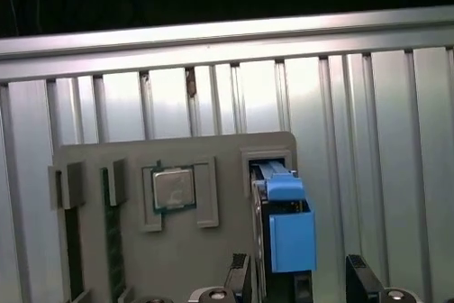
camera proximity the processor chip seen at 173,188 vs the disk seen at 290,239: disk
the processor chip seen at 173,188 distance from the disk seen at 290,239 (m): 0.165
required jaw opening for the processor chip seen at 173,188 (m): 0.034
depth of the grey holder plate seen at 223,248 (m): 0.308
the ribbed metal table seen at 421,181 depth from viewpoint (m): 0.328
